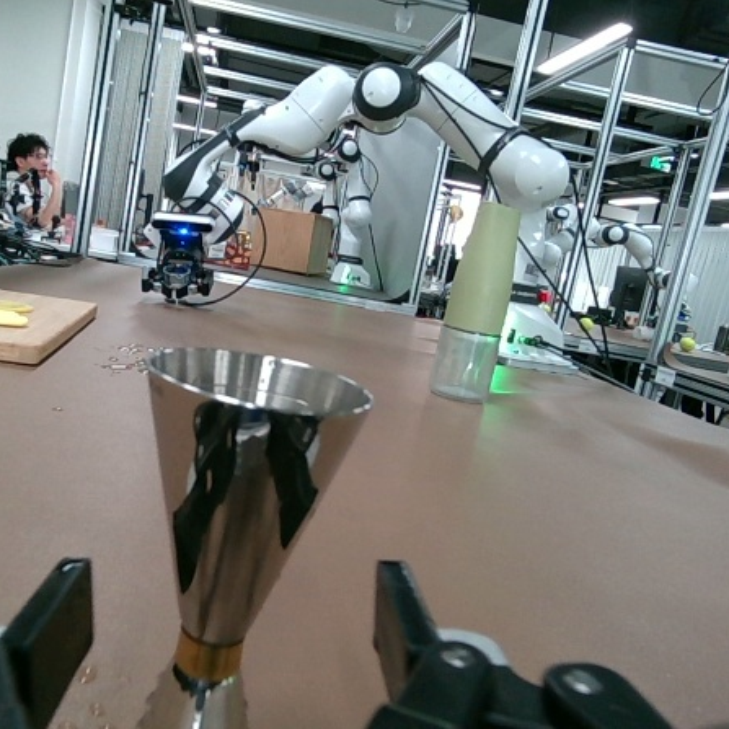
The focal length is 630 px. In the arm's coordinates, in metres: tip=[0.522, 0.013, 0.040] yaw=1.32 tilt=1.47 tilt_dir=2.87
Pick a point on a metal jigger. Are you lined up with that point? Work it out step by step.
Metal jigger: at (256, 431)
Where the gripper would land if lowered vertically: below the image
Gap right in the image ≈ -0.003 m
Gap up in the image ≈ -0.046 m (measured parallel to the ground, though from here the point appears above the landing spot)
Image right, in the arm's axes = (cos(yaw), sin(yaw)) = (cos(1.32), sin(1.32)) = (0.248, 0.969)
Image up, in the arm's axes = (-sin(yaw), cos(yaw)) = (-0.969, 0.248)
Move = gap right × image right + gap up × image up = -0.003 × (0.248, 0.969) + (-0.046) × (-0.969, 0.248) = (0.044, -0.014) m
Goal = tip + move = (0.522, 0.013) + (0.044, -0.014) = (0.566, -0.001) m
Distance to move = √(0.044² + (-0.014)²) = 0.046 m
Lined up (within 0.02 m)? 0.046 ≥ 0.02, so no
